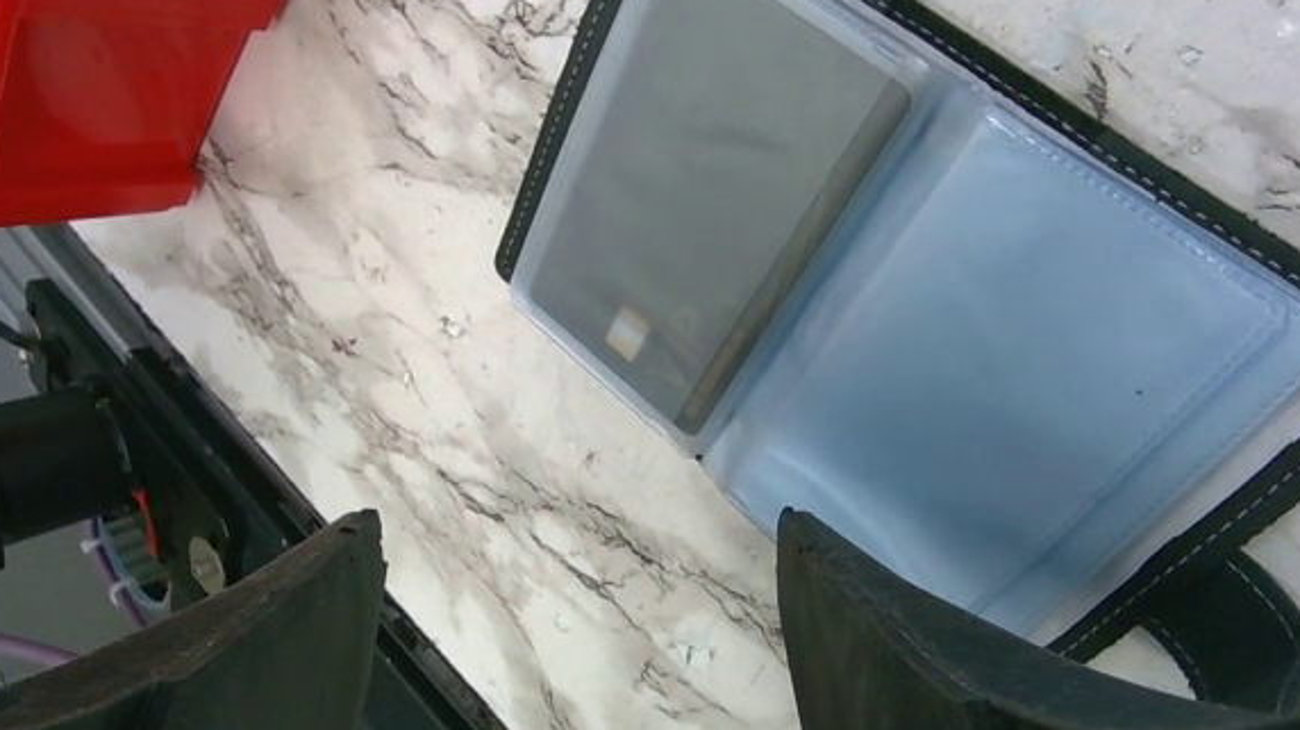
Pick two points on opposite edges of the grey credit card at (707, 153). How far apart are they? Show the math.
Physical size: about 8.4 cm
Edges: (582, 343), (799, 14)
Size in pixels = sqrt((799 - 582)^2 + (343 - 14)^2) = 394 px
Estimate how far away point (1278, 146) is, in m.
0.129
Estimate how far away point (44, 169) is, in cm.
27.9
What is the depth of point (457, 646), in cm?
30.3
